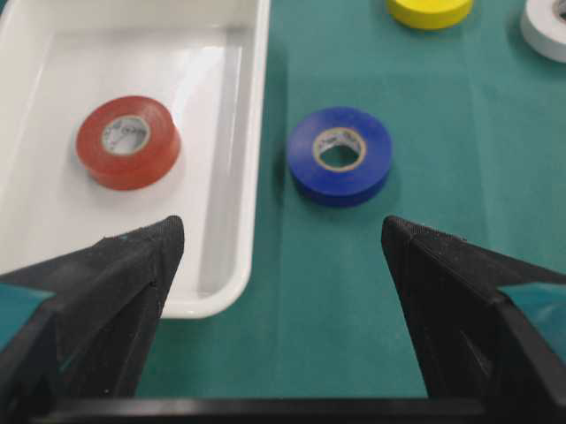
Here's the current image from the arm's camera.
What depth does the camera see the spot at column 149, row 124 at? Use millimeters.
approximately 419 millimeters
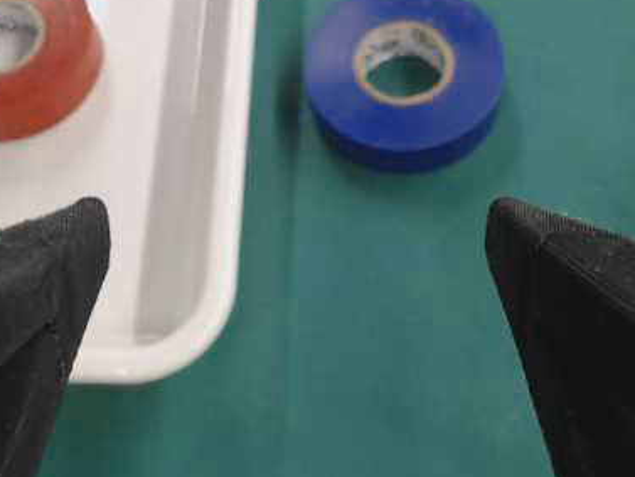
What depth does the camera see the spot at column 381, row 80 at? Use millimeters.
approximately 417 millimeters
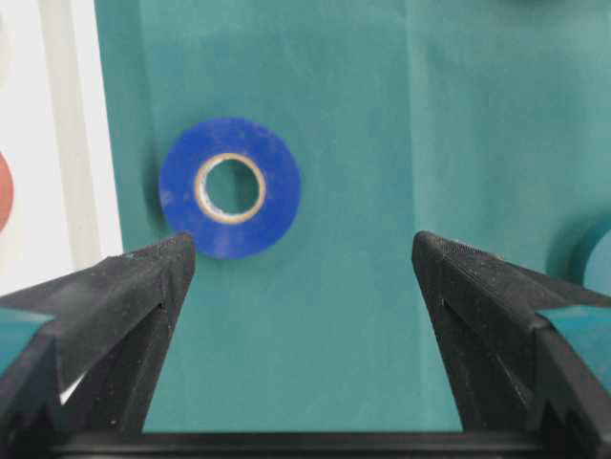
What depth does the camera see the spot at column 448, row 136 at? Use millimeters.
approximately 341 millimeters
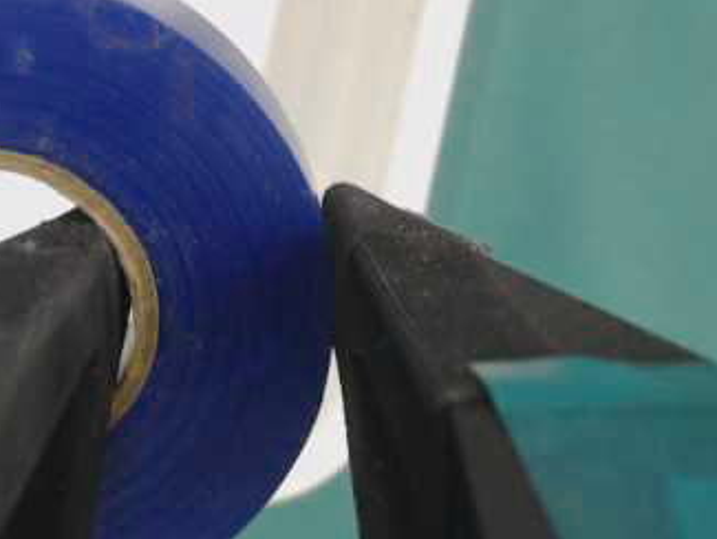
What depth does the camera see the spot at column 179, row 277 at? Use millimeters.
approximately 137 millimeters
